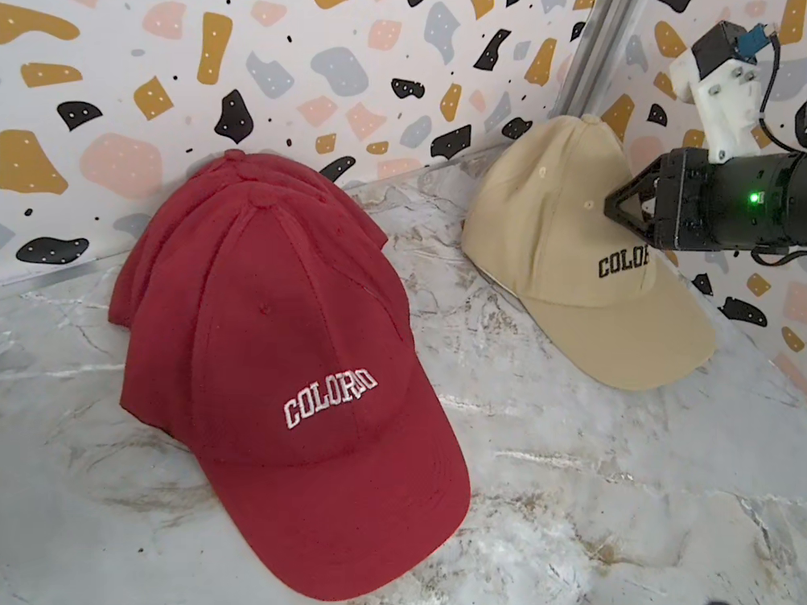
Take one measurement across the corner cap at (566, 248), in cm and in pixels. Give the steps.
Real span: about 22.7 cm
Edges: (514, 143), (638, 390)
Span in the image = sqrt((638 - 514)^2 + (390 - 143)^2) = 276 px
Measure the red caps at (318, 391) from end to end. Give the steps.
Real span: about 26.8 cm
Edges: (158, 213), (449, 538)
Span in the image = sqrt((449 - 158)^2 + (538 - 213)^2) = 436 px
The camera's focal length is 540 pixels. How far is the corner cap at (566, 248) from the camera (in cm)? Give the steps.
Distance from the camera = focal length * real span / span in the image = 540 * 22.7 / 276 = 44.4 cm
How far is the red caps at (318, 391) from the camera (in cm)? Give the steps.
Distance from the camera = focal length * real span / span in the image = 540 * 26.8 / 436 = 33.2 cm
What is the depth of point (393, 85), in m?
0.49
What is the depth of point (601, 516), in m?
0.39
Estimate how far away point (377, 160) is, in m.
0.55
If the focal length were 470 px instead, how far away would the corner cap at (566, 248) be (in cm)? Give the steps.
Distance from the camera = focal length * real span / span in the image = 470 * 22.7 / 276 = 38.7 cm
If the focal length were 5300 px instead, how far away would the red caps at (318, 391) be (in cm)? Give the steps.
Distance from the camera = focal length * real span / span in the image = 5300 * 26.8 / 436 = 325.8 cm
